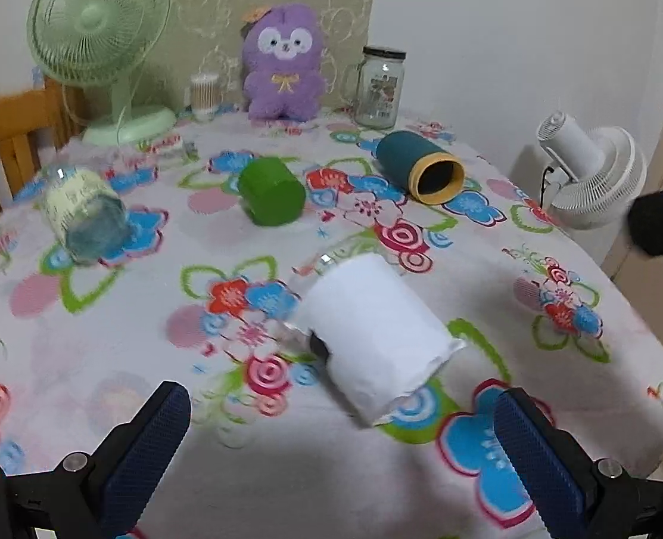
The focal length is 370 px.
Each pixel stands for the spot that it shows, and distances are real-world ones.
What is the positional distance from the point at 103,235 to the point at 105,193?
0.037 m

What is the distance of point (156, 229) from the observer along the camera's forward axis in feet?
1.025

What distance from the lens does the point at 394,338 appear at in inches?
6.33

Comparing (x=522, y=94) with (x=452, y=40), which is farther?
(x=522, y=94)

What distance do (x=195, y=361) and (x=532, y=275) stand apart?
11.64 inches

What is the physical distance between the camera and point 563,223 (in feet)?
2.467

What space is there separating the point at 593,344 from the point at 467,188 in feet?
0.857

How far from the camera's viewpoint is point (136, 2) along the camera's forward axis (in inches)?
13.31

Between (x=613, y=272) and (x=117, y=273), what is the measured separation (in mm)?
1500

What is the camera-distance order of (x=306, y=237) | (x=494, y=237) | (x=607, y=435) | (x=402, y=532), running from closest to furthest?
(x=402, y=532) < (x=607, y=435) < (x=306, y=237) < (x=494, y=237)

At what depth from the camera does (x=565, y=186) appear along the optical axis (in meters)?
0.719

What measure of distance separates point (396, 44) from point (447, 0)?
151 millimetres

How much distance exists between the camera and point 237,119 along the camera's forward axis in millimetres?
582

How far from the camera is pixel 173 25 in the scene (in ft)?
1.694

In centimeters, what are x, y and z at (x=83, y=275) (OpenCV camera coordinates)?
(-20.8, 0.4, 25.6)

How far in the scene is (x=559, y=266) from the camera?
0.326m

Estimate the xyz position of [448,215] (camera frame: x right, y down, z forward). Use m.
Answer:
(0.125, -0.058, 0.374)

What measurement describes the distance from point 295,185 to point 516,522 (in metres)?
0.295

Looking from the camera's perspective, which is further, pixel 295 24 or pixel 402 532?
pixel 295 24

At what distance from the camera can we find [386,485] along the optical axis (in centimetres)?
16.0

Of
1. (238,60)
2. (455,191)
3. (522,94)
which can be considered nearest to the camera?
(455,191)

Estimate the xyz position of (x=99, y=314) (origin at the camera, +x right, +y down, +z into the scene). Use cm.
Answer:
(-16.9, 3.1, 22.7)

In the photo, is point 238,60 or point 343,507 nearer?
point 343,507
